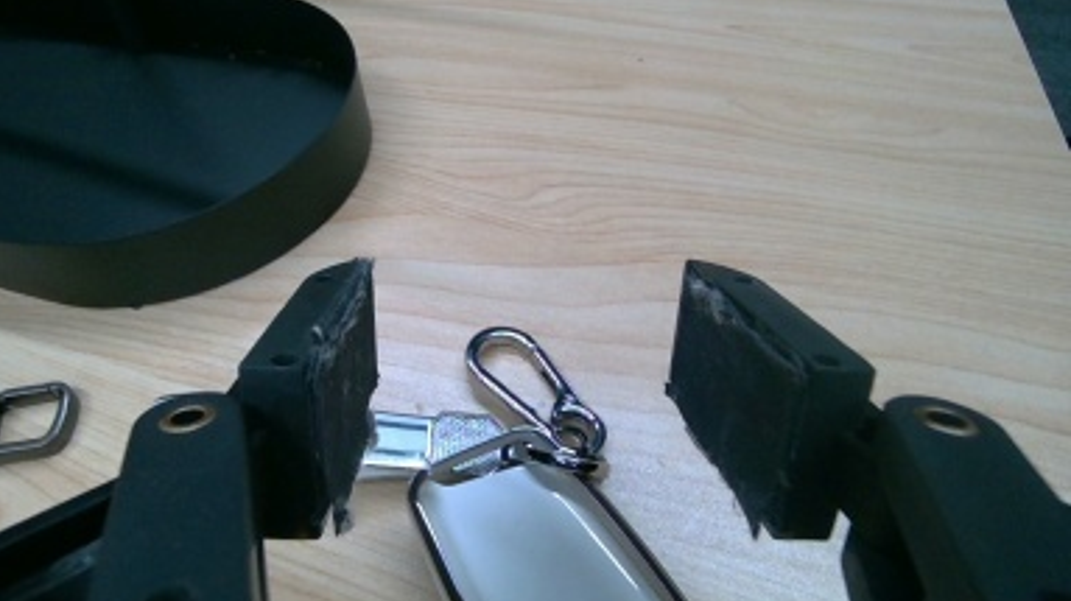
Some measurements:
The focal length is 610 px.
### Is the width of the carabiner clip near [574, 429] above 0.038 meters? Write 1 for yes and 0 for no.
0

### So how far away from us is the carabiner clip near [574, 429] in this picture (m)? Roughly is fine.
Roughly 0.16 meters.

